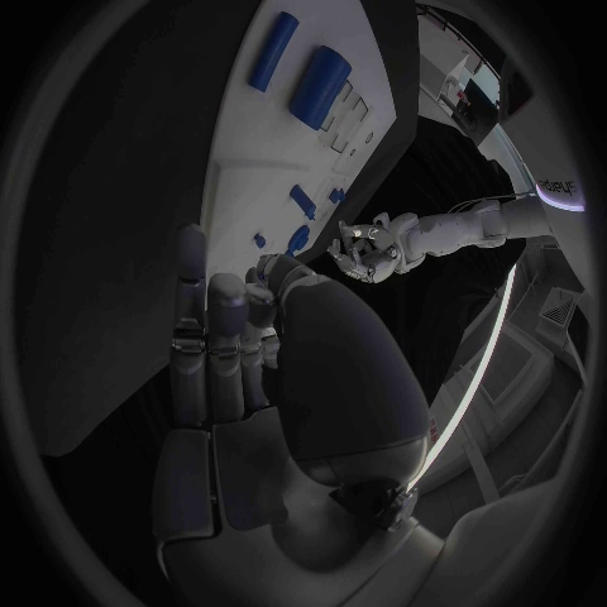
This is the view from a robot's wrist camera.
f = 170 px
Q1. Could you check if the point at (226, 146) is closer to the camera than 6 centimeters?
A1. no

Q2. Depth comparison between the point at (276, 229) and the point at (239, 213): which is farther?
A2. The point at (276, 229) is more distant.

Q3. What's the distance to the point at (173, 277) from the camera position? A rough figure will do.
A3. The point at (173, 277) sits about 16 centimeters away.

Q4. How distant is the point at (226, 146) from the point at (239, 213)? A rough figure will do.
A4. Close to 6 centimeters.

